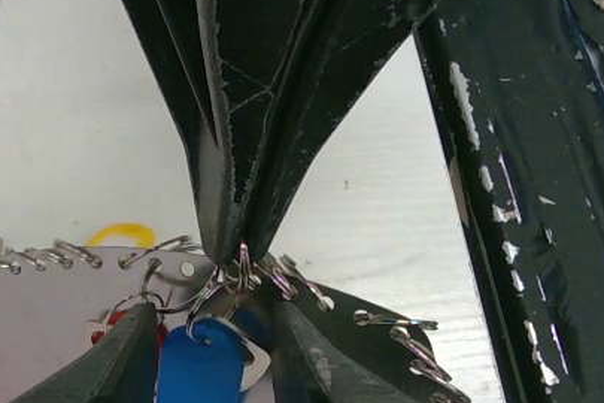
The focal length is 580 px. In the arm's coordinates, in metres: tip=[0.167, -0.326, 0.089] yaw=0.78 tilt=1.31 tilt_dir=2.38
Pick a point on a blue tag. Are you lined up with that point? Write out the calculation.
Blue tag: pixel (200, 370)
Spot straight below the gripper: (211, 314)
Error right in the image ~ -0.004 m
Error up in the image ~ -0.013 m
Image right, in the arm's axes = (cos(yaw), sin(yaw)) = (cos(0.78), sin(0.78)) = (0.711, 0.703)
Image up, in the arm's axes = (-sin(yaw), cos(yaw)) = (-0.703, 0.711)
Move = error right * image right + error up * image up = -0.004 * (0.711, 0.703) + (-0.013) * (-0.703, 0.711) = (0.006, -0.012) m
New position = tip + move = (0.167, -0.326) + (0.006, -0.012) = (0.173, -0.338) m
Length of the move = sqrt(0.006**2 + (-0.012)**2) = 0.013 m
Lined up (within 0.02 m)? 0.013 < 0.02, so yes
